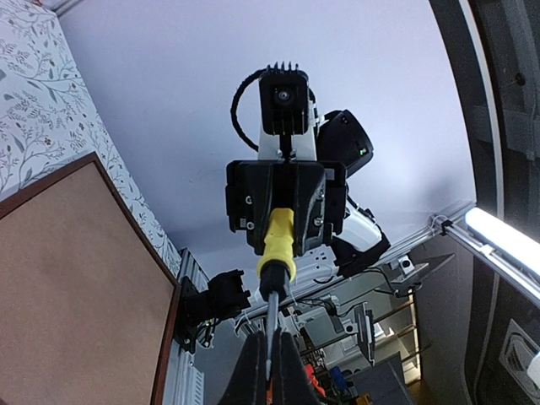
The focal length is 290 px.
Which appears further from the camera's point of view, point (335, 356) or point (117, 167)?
point (335, 356)

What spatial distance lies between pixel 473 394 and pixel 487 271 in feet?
8.578

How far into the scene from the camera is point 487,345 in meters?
2.672

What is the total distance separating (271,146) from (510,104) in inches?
90.29

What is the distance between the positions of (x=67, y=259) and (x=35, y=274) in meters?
0.066

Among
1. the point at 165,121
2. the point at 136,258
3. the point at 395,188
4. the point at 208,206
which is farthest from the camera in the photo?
the point at 395,188

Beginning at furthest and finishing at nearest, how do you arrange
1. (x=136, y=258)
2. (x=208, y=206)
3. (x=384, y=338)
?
(x=384, y=338)
(x=208, y=206)
(x=136, y=258)

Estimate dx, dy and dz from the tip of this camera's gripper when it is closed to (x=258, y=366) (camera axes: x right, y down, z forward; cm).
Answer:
(-0.3, -0.5, -2.2)

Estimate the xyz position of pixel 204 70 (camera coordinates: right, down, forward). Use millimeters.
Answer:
(-145, -295, 609)

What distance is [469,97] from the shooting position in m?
2.046

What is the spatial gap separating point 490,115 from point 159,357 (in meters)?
2.419

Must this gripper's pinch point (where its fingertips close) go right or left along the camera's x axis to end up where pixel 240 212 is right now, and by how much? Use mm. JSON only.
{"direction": "left", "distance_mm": 23}

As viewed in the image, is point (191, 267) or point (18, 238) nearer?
point (18, 238)

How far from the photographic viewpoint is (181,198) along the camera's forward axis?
0.708 m

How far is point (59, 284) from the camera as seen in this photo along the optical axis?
27.2 cm

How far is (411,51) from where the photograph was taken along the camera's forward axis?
64.8cm

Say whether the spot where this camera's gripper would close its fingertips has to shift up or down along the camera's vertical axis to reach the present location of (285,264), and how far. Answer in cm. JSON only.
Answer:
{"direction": "up", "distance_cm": 2.2}

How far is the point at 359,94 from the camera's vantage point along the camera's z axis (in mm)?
674

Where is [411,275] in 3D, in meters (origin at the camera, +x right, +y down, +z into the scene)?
(0.442, 0.236, 0.789)

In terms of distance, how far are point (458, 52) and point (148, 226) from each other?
2.639m

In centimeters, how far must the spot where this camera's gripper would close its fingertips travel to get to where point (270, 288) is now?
2.5

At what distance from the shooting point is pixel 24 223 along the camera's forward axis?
0.832 feet

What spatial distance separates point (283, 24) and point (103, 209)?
1.825 ft

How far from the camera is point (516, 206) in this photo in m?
1.896

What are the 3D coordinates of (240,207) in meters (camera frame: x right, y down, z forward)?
(-0.024, 0.007, 0.249)

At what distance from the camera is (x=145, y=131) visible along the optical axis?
2.085ft

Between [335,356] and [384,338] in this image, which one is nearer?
[335,356]
